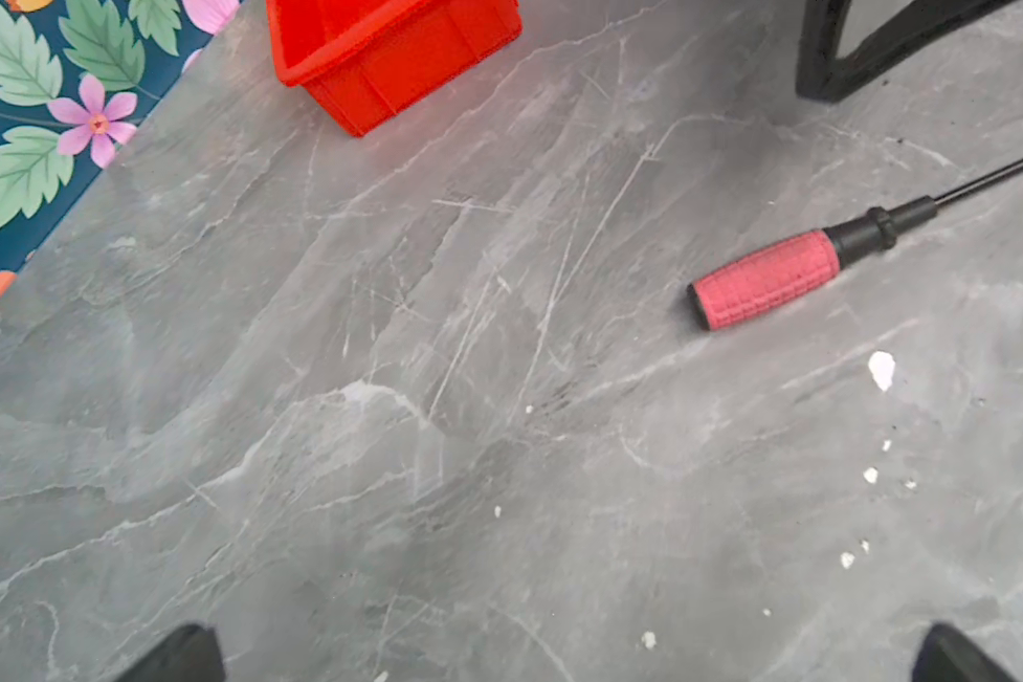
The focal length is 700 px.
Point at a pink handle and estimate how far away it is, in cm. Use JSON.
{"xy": [780, 272], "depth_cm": 26.7}
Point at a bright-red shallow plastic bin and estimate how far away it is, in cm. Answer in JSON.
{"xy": [403, 24], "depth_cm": 37.1}
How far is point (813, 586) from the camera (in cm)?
23.1
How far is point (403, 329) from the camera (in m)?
0.342
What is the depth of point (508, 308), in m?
0.325
